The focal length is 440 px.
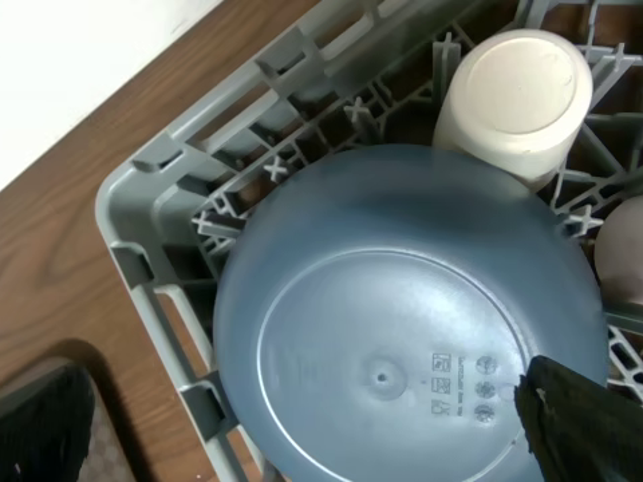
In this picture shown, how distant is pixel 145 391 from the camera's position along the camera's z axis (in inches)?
13.96

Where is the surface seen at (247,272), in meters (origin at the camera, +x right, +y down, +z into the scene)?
(-0.035, 0.015, 0.204)

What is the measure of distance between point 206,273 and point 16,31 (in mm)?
213

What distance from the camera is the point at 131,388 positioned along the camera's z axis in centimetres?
35.8

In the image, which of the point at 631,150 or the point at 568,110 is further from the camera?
the point at 631,150

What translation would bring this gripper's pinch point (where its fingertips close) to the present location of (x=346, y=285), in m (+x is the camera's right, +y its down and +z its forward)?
(0.015, -0.016, 0.089)

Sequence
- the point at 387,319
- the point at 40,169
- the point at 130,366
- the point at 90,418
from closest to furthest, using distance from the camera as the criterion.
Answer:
the point at 90,418 → the point at 387,319 → the point at 130,366 → the point at 40,169

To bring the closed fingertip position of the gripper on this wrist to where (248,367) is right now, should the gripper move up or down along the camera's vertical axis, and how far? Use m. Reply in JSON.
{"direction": "down", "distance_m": 0.026}

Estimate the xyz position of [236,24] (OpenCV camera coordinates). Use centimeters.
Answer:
(-7.1, -18.0, 35.5)

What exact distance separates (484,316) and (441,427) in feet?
0.171

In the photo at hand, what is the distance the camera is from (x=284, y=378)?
0.657ft

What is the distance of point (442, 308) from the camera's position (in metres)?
0.174

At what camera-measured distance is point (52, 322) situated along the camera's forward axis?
1.265 feet

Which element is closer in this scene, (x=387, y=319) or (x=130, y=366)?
(x=387, y=319)

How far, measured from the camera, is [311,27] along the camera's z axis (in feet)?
0.752

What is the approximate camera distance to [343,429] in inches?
7.72

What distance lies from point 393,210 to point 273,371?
0.302 ft

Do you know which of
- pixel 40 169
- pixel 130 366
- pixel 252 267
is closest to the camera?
pixel 252 267

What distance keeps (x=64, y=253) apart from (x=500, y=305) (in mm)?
375

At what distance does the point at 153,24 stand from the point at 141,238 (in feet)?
0.620

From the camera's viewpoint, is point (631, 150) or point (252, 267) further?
point (631, 150)

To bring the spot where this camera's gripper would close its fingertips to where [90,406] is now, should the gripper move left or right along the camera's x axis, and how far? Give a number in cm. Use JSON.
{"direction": "left", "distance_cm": 4.6}

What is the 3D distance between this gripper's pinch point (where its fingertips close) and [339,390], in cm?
10.4

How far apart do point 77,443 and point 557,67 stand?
8.33 inches

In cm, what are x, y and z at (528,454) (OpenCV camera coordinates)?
(8.4, 8.7, 18.0)

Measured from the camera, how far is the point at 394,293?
17.9cm

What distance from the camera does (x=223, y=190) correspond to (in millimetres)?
324
